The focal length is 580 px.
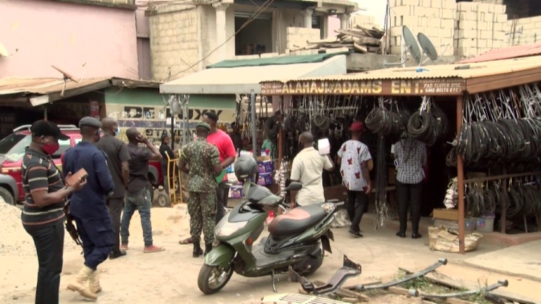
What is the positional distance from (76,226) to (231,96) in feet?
35.4

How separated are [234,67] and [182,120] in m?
2.73

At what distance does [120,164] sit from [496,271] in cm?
445

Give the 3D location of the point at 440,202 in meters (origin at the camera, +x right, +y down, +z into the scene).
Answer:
(2.78, 0.84, 9.56)

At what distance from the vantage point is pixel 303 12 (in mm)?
22719

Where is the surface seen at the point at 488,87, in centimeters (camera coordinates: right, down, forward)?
(256, -77, 688)

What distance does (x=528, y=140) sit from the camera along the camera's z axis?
726cm

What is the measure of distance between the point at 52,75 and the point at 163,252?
13.7 metres

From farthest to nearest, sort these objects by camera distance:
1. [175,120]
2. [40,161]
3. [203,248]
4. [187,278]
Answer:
1. [175,120]
2. [203,248]
3. [187,278]
4. [40,161]

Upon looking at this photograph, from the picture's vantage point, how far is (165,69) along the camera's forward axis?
2131 cm

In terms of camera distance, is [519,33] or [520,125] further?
[519,33]

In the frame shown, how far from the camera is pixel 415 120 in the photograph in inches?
294

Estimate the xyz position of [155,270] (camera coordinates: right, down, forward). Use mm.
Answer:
(-1359, 1400, 6883)

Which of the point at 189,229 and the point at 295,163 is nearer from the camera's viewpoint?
the point at 295,163

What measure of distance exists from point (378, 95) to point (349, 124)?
2.17 meters

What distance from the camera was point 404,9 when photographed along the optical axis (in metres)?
12.5

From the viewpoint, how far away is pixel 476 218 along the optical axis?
7.91 metres

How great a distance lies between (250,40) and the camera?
24.4 m

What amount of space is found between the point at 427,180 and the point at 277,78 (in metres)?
3.21

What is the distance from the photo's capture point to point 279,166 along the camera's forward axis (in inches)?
386

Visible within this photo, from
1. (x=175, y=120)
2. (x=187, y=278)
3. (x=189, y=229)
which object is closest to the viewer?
(x=187, y=278)

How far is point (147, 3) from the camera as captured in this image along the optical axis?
21547 millimetres

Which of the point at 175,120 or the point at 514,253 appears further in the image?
the point at 175,120
